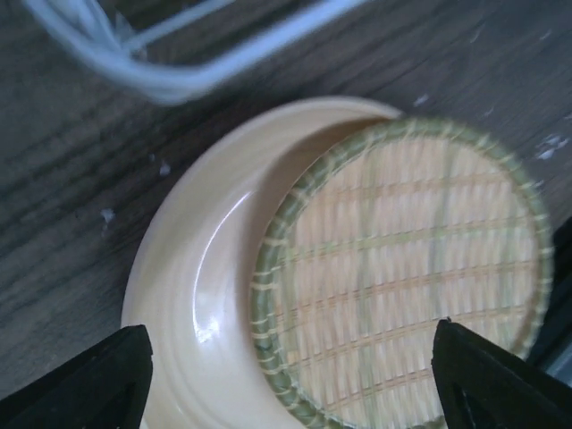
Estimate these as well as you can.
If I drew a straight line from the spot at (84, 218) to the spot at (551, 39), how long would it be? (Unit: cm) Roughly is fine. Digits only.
33
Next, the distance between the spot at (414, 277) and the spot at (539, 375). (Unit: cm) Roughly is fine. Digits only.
14
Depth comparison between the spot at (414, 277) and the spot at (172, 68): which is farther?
spot at (414, 277)
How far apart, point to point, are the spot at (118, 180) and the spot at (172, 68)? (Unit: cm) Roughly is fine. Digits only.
6
